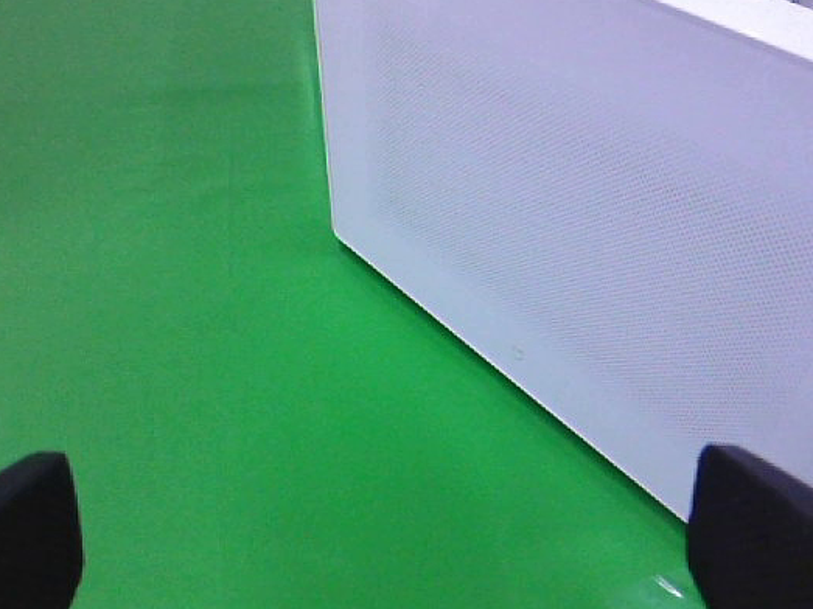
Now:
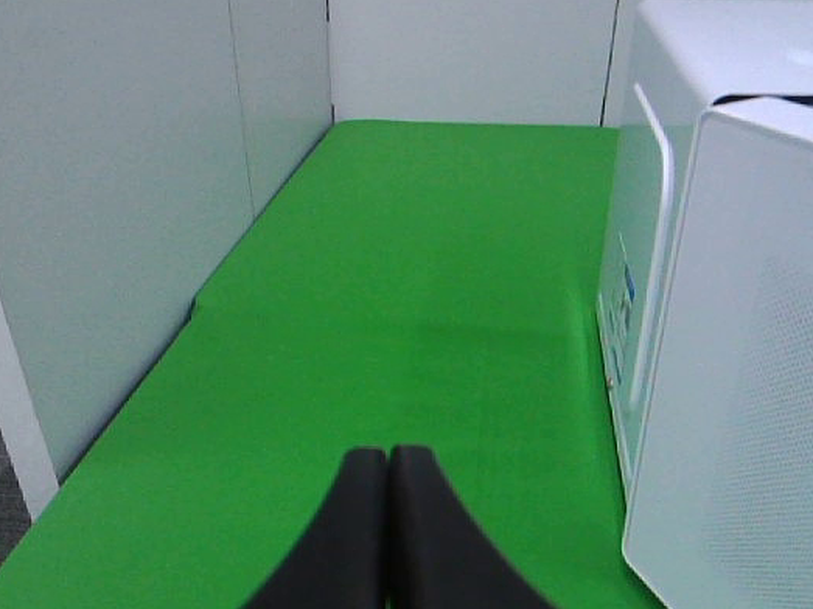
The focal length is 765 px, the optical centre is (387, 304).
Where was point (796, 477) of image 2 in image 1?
[402, 140]
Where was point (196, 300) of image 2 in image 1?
out of view
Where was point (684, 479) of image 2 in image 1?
[353, 163]
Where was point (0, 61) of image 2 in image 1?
out of view
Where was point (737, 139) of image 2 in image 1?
out of view
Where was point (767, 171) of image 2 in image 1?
out of view
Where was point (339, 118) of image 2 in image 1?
out of view
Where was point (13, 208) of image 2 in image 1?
out of view
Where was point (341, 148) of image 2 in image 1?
out of view
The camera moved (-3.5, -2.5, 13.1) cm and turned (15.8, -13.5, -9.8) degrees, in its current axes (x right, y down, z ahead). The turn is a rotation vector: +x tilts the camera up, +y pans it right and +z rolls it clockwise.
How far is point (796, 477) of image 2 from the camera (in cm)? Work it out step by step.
In image 1: (402, 140)
Lens distortion: small
With the camera's turn undone = (402, 140) rotated by (-15.8, 13.5, 9.8) degrees = (595, 372)
Disparity in x = 595 − 796 = -201 px
Pixels from centre = 595 − 387 = 208 px
Depth = (focal length × move right − pixels from centre × move ahead) ÷ disparity = (765 × (-3.5) − 208 × 13.1) ÷ (-201) = (-2677.5 − 2724.8) ÷ (-201) = -5402.3 ÷ (-201) = 26.9 cm
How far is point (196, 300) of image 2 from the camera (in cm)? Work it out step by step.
In image 1: out of view, so can't triangulate
Estimated depth ≈ 67.4 cm
